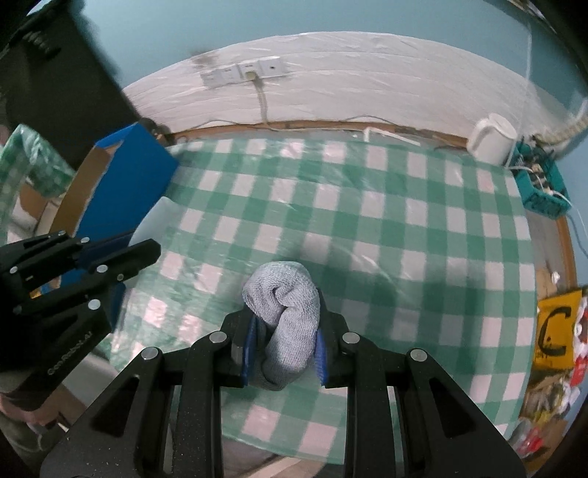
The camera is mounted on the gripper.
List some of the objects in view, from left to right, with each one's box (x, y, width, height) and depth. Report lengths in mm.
- blue cardboard box: [50, 123, 128, 117], 251 mm
- white power outlet: [200, 69, 26, 19], 703 mm
- white power outlet: [218, 64, 26, 20], 679 mm
- white power outlet: [238, 60, 24, 20], 644 mm
- white power outlet: [258, 56, 29, 22], 625 mm

